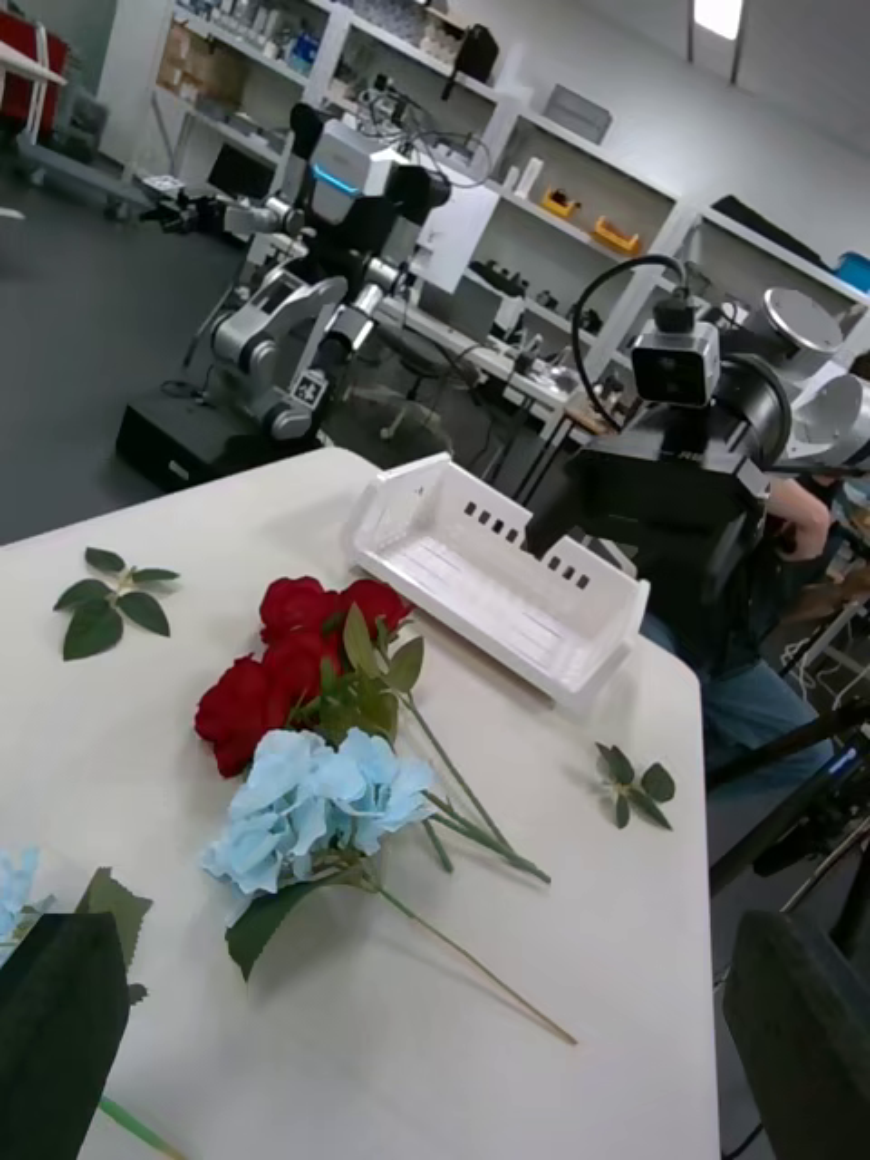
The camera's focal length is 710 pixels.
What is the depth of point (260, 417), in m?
2.422
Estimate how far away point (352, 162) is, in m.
2.032
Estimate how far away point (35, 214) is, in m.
4.232
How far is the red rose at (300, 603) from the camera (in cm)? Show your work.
Actual size ≈ 7.7 cm
Endpoints: (261, 616), (335, 593)
Apparent size = √((335 - 261)² + (616 - 593)²) = 77 px
Depth = focal length · actual size / apparent size = 710 · 7.7 / 77 = 71.0 cm
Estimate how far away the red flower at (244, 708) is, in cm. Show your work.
Actual size ≈ 6.4 cm
Endpoints: (213, 744), (271, 680)
Apparent size = √((271 - 213)² + (744 - 680)²) = 86 px
Depth = focal length · actual size / apparent size = 710 · 6.4 / 86 = 52.8 cm
